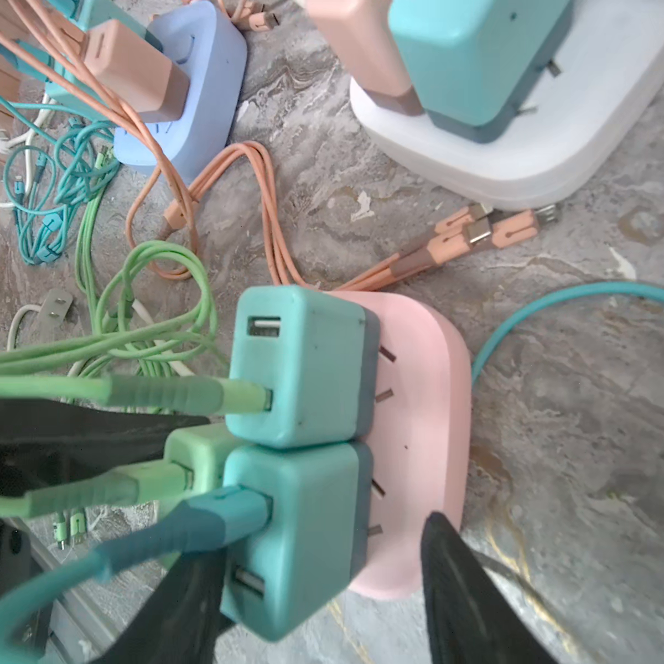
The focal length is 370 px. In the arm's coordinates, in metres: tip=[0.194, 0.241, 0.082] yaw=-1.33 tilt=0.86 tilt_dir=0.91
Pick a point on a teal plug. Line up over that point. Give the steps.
Teal plug: at (297, 518)
Where the gripper would land: (311, 537)
Gap right in the picture ≈ 0.000 m
Gap up in the picture ≈ 0.006 m
Picture right, in the arm's axes = (cos(yaw), sin(yaw)) = (cos(-1.33), sin(-1.33)) = (0.238, -0.971)
Picture up, in the arm's axes = (-sin(yaw), cos(yaw)) = (0.971, 0.238)
Move = gap right × picture right + gap up × picture up = 0.000 × (0.238, -0.971) + 0.006 × (0.971, 0.238) = (0.006, 0.001) m
New position = tip + move = (0.194, 0.241) + (0.006, 0.001) = (0.200, 0.242) m
Distance to move = √(0.006² + 0.001²) = 0.006 m
Lined up to begin with (within 0.02 m)? 0.006 < 0.02, so yes
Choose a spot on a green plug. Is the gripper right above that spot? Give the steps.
Green plug: at (200, 454)
Where the gripper would land: (311, 537)
Gap right in the picture ≈ -0.033 m
Gap up in the picture ≈ 0.018 m
Picture right, in the arm's axes = (cos(yaw), sin(yaw)) = (cos(-1.33), sin(-1.33)) = (0.238, -0.971)
Picture up, in the arm's axes = (-sin(yaw), cos(yaw)) = (0.971, 0.238)
Move = gap right × picture right + gap up × picture up = -0.033 × (0.238, -0.971) + 0.018 × (0.971, 0.238) = (0.010, 0.036) m
New position = tip + move = (0.194, 0.241) + (0.010, 0.036) = (0.204, 0.277) m
Distance to move = √(0.010² + 0.036²) = 0.037 m
Lined up (within 0.02 m)? 0.037 ≥ 0.02, so no
